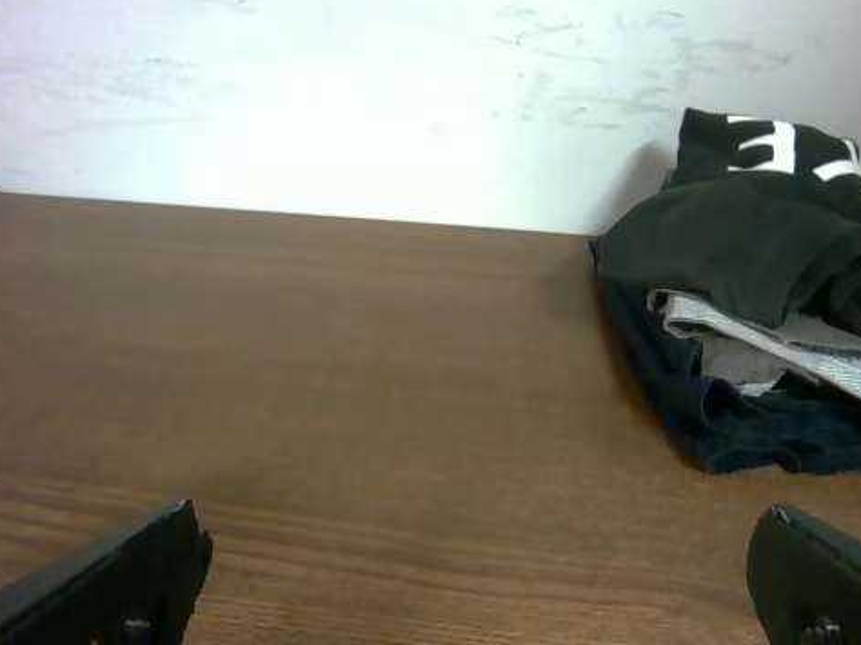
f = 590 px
Prompt: How far is it from the fingertips to the dark cloth near (801, 427) (inches)?
Response: 12.3 in

